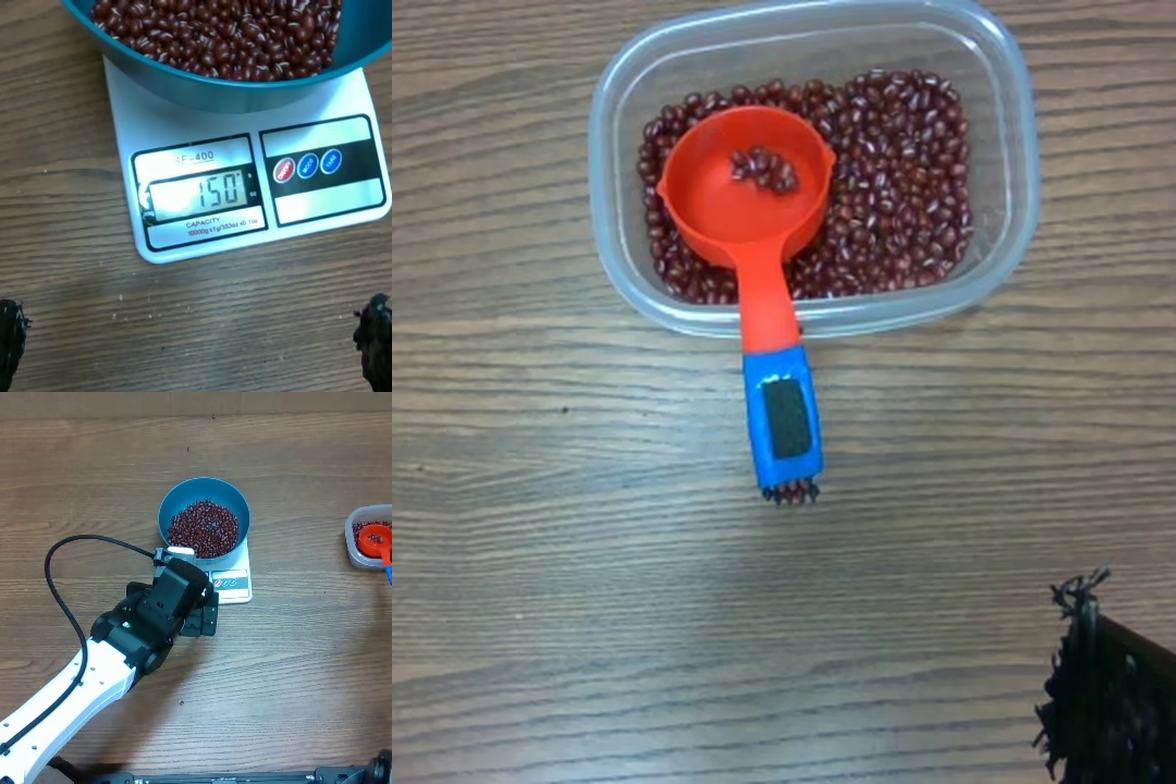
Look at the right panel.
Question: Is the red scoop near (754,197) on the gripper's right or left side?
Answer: My answer: right.

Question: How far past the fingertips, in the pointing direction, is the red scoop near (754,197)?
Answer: Approximately 23.2 centimetres.

